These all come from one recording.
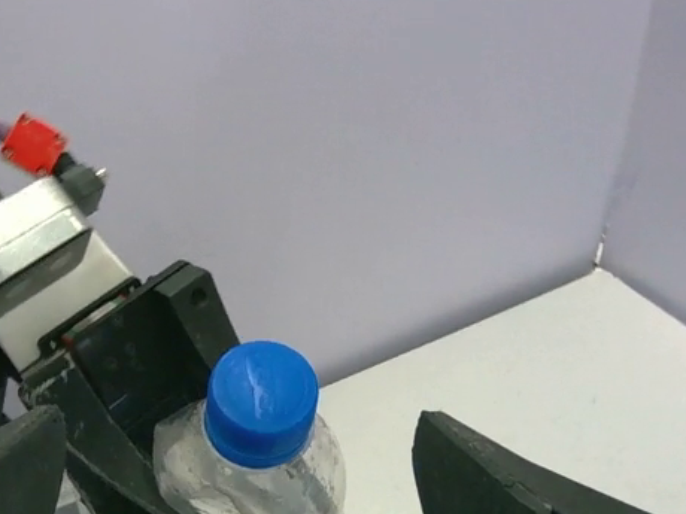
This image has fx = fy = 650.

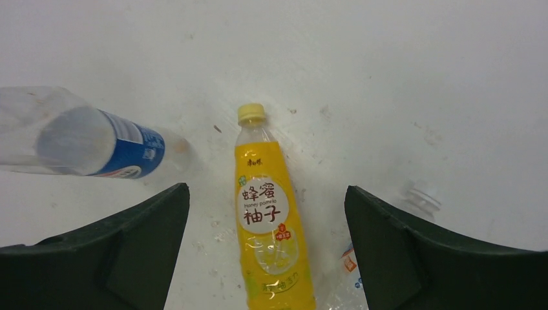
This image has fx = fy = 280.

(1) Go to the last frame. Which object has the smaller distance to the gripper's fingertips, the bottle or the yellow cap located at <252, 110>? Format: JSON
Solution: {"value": "bottle"}
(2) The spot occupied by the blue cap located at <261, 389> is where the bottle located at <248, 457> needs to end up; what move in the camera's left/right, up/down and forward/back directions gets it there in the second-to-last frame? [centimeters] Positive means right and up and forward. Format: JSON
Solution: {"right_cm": 0.4, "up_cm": 1.9, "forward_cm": -0.5}
